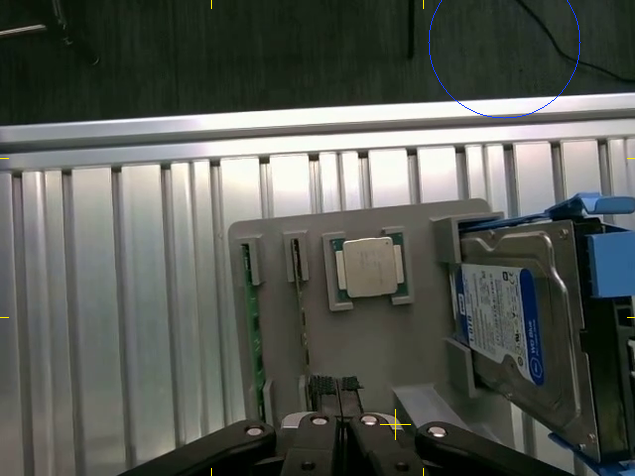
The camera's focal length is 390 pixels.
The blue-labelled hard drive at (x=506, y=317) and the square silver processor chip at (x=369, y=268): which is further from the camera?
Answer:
The square silver processor chip.
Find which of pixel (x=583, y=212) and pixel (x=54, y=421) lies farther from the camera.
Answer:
Pixel (x=54, y=421).
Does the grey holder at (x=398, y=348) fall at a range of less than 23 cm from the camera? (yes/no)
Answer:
No.
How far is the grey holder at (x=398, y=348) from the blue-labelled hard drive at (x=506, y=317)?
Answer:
10.4 cm.
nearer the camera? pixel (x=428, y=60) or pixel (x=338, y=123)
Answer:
Pixel (x=338, y=123).
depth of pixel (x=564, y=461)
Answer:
31.2 cm.
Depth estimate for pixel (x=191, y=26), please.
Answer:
116.7 cm.
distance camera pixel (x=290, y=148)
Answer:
31.5 cm.
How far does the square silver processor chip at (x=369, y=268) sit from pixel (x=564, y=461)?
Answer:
22.6 cm.
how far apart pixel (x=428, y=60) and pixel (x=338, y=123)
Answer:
104.1 cm.
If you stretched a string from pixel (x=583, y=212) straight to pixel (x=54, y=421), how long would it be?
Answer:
38.1 cm.
